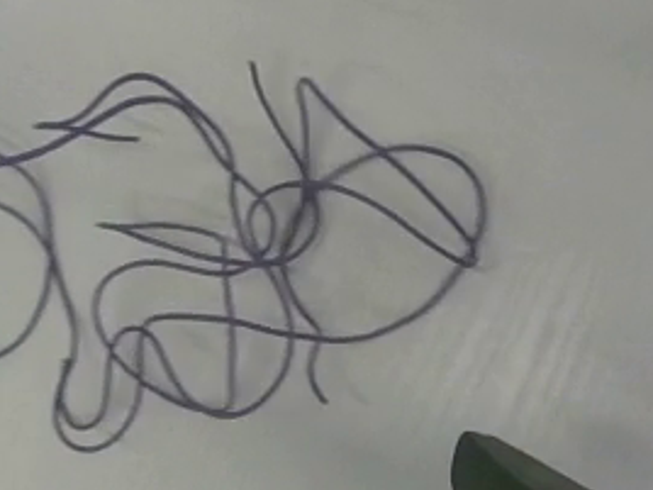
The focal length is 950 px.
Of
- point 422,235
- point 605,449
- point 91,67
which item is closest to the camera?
point 605,449

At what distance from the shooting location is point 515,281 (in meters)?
0.287

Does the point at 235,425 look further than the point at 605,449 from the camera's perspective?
Yes

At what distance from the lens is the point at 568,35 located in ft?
0.964

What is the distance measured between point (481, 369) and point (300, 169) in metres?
0.085

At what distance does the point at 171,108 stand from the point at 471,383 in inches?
5.38

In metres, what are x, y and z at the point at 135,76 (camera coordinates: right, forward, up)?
(-0.067, 0.335, 0.059)

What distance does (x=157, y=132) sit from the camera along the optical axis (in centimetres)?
32.9

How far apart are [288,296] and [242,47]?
0.280 feet

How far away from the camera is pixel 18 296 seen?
1.105ft

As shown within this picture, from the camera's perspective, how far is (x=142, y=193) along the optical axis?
327mm

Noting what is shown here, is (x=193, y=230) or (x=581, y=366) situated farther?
(x=193, y=230)

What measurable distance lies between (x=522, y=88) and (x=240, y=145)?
0.294ft

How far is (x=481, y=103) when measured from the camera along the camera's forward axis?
0.978 ft

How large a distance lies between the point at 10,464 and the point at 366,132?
171 mm

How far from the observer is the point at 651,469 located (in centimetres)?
26.8

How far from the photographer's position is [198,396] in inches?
12.22

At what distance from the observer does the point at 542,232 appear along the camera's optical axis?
0.942 ft

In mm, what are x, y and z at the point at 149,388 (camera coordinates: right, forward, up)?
(-60, 316, -49)

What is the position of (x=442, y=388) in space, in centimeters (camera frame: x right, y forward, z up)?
(3.4, 28.8, -4.3)

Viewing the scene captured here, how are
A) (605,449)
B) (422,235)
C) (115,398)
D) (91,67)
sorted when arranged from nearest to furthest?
(605,449) < (422,235) < (115,398) < (91,67)

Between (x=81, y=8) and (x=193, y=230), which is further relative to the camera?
(x=81, y=8)

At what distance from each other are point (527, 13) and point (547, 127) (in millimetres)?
35
